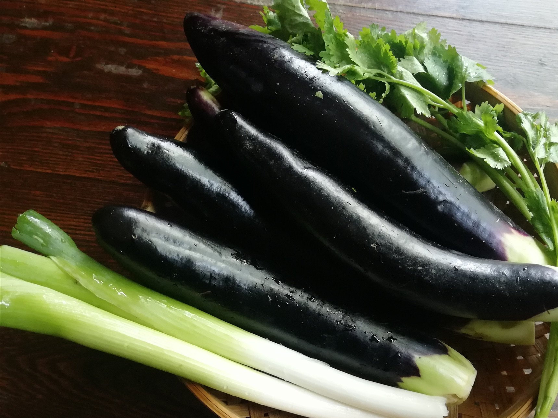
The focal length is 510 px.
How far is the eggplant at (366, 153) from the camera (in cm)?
36.0
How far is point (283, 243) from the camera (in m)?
0.326
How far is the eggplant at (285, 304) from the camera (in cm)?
33.6
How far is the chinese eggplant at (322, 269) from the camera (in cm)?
34.8
